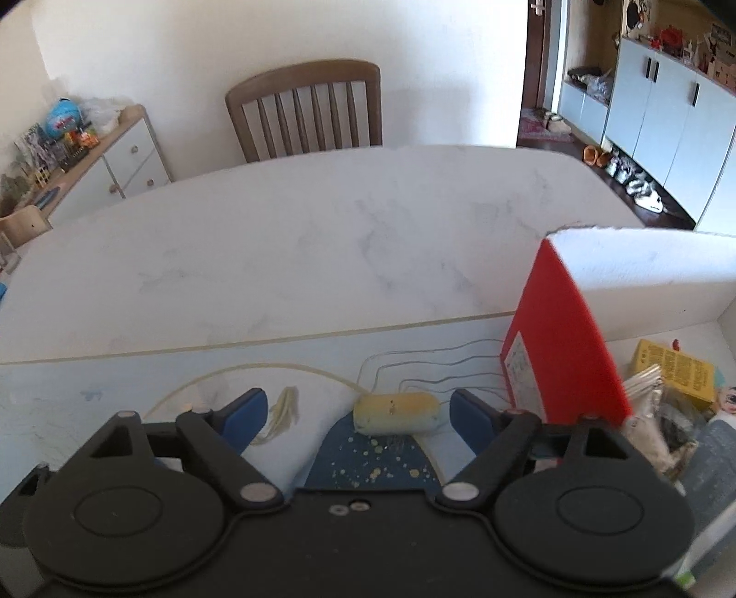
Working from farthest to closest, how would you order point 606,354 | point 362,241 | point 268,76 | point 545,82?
point 545,82 → point 268,76 → point 362,241 → point 606,354

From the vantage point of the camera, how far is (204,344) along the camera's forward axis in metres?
0.258

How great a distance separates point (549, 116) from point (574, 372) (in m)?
2.909

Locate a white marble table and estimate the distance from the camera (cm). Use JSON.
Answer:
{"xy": [299, 239], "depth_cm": 32.2}

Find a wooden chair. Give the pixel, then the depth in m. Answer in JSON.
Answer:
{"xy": [316, 74], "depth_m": 0.803}

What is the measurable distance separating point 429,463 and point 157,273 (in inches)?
12.62

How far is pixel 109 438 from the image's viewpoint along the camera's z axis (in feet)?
0.225

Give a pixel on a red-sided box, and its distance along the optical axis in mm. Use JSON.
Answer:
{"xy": [561, 350], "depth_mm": 136}

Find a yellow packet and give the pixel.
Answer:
(674, 373)

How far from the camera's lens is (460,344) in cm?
23.6

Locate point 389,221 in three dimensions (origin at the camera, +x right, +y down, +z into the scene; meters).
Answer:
(0.029, -0.091, 0.326)

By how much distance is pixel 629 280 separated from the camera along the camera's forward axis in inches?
6.62

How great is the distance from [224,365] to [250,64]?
39.36 inches

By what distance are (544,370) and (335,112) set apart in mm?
1013

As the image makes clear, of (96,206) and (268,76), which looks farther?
(268,76)

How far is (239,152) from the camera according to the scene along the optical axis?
1.041 m

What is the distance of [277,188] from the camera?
15.25 inches

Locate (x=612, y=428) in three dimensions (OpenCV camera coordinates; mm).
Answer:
(72, 33, 75)

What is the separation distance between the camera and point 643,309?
0.191m

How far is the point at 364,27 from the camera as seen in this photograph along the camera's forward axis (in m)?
0.749
